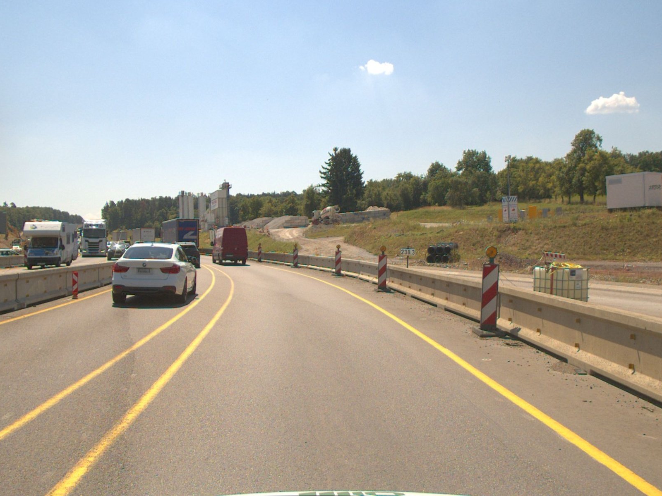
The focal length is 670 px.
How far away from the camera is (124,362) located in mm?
8419

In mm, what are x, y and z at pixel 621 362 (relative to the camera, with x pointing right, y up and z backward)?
(3320, -1245, -7718)

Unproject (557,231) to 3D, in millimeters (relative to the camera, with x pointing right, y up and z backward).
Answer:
(19930, 1404, -59275)

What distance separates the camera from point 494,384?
24.4ft

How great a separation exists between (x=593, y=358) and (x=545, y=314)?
76.2 inches

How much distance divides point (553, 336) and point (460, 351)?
143 centimetres

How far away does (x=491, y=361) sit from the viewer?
8756 mm

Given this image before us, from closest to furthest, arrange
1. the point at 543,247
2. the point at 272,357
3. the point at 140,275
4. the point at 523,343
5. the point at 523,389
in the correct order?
the point at 523,389 < the point at 272,357 < the point at 523,343 < the point at 140,275 < the point at 543,247

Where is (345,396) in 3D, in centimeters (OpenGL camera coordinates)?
(14, -143, -678)

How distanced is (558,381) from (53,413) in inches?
211

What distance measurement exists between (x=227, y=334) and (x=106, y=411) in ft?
17.1

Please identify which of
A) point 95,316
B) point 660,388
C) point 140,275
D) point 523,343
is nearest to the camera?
point 660,388

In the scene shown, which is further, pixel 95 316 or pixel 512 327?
pixel 95 316

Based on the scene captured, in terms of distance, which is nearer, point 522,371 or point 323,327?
point 522,371

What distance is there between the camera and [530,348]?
33.1 ft

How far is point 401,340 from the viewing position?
422 inches

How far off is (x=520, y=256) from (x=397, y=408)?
53.8 metres

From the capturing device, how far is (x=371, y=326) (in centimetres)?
1256

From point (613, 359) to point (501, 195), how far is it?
203ft

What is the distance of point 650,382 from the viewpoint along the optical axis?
6.95m

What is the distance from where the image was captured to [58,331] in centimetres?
1115

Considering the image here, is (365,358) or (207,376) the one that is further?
(365,358)

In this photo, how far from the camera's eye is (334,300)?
18.1 m
